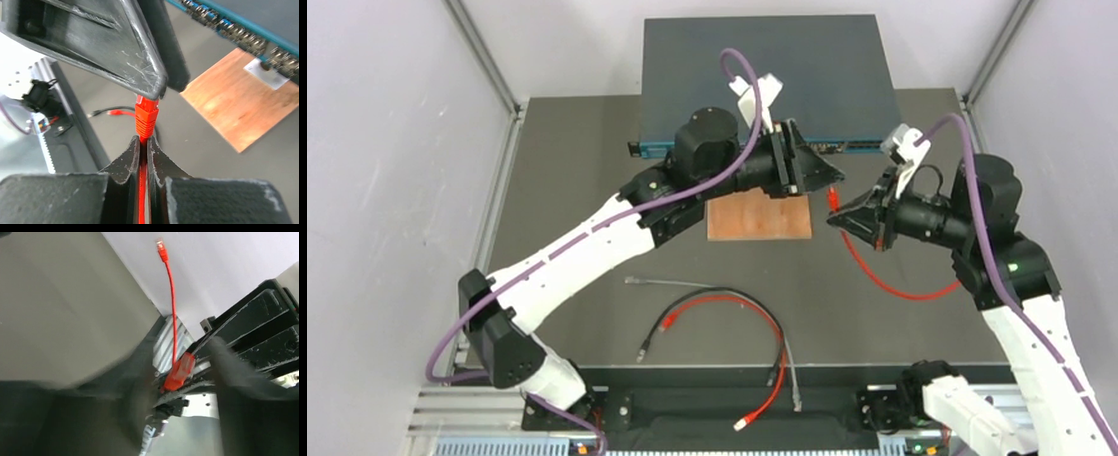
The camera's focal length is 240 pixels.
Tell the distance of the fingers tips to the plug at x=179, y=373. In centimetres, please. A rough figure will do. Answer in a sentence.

The plug at x=179, y=373 is 3 centimetres away.

